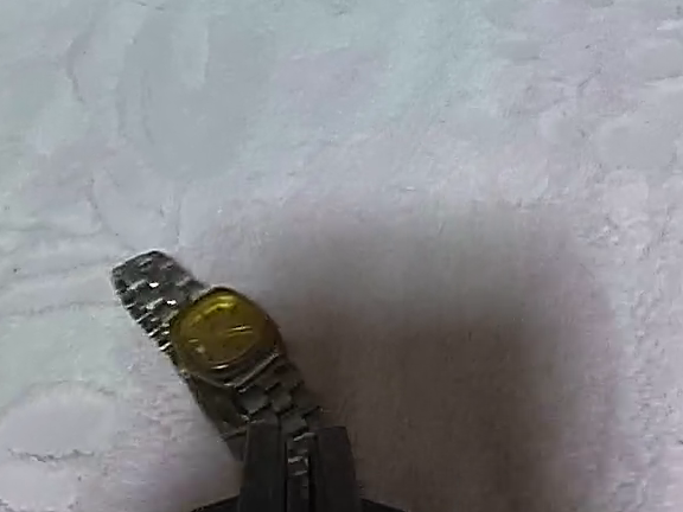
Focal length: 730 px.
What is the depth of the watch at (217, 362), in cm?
17.2
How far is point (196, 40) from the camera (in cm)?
28.6
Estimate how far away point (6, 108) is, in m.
0.307
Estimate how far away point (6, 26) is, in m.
0.379
